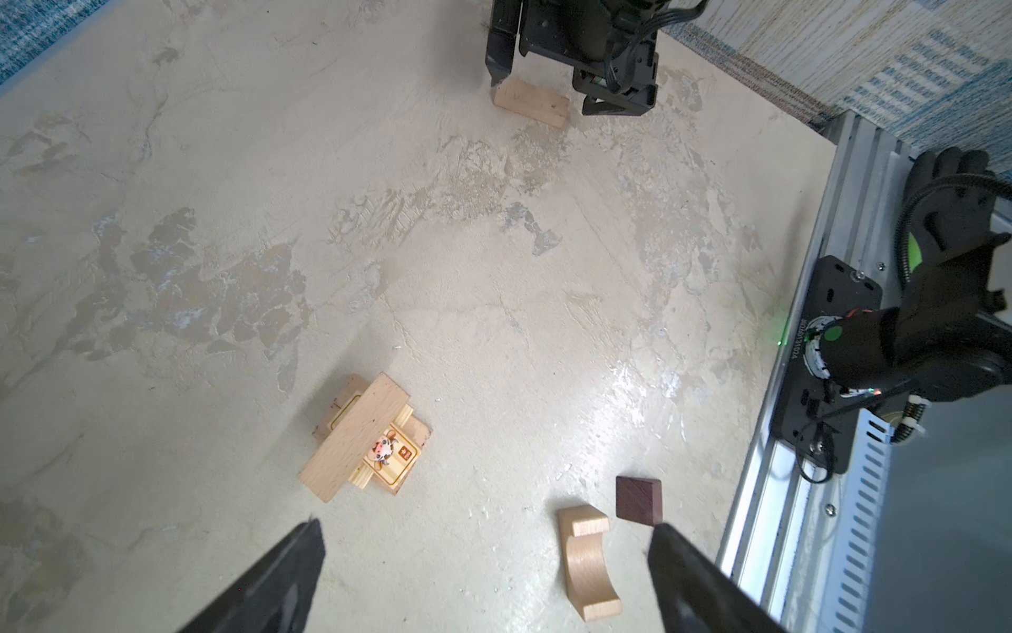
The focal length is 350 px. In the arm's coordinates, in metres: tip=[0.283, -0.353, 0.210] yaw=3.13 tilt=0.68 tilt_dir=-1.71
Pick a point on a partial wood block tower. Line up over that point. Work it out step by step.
Partial wood block tower: at (592, 594)
Where the gripper would land: (456, 426)
Offset right in the picture: about 0.098 m
Offset up in the picture: about -0.107 m
Picture right, in the arm's axes = (cos(yaw), sin(yaw)) = (cos(3.13), sin(3.13)) = (-1.000, 0.012)
Picture up, in the arm's axes = (-sin(yaw), cos(yaw)) = (-0.012, -1.000)
Move = offset right * picture right + offset up * picture up = 0.098 * (-1.000, 0.012) + (-0.107) * (-0.012, -1.000) = (-0.097, 0.108) m
Target = tip + move = (0.283, -0.353) + (-0.097, 0.108) = (0.186, -0.245) m
Distance to move = sqrt((-0.097)^2 + 0.108^2) = 0.145 m
Already lined up (within 0.02 m)? 0.145 >= 0.02, so no
